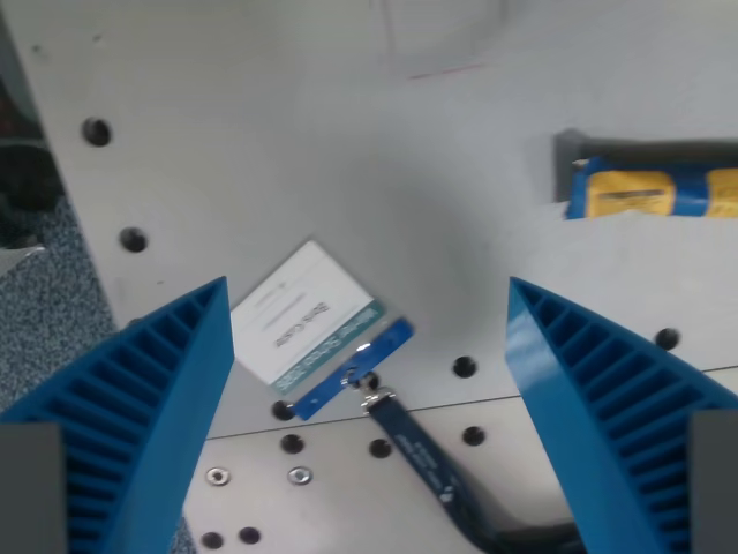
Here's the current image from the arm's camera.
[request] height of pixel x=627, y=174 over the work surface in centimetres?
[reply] Relative to the work surface, the height of pixel x=627, y=174 is 2.8cm.
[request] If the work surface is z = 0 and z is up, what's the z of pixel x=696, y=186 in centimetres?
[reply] Measured up from the work surface, pixel x=696, y=186 is at 3.0cm.
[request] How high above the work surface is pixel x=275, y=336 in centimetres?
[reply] Pixel x=275, y=336 is 0.0cm above the work surface.
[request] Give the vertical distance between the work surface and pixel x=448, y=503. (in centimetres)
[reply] Relative to the work surface, the height of pixel x=448, y=503 is 1.9cm.
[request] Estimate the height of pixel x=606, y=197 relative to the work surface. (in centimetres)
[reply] Measured up from the work surface, pixel x=606, y=197 is at 3.1cm.
